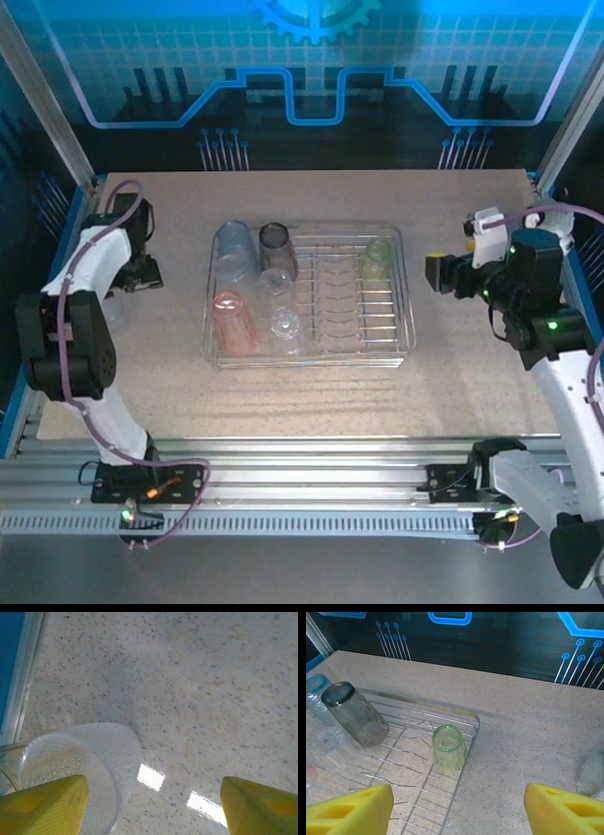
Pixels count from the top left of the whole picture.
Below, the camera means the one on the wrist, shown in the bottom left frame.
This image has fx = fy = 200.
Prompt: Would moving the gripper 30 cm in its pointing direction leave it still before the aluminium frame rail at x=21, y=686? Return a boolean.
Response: False

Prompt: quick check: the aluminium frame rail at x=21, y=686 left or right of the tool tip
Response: Relative to the end effector, the aluminium frame rail at x=21, y=686 falls on the left.

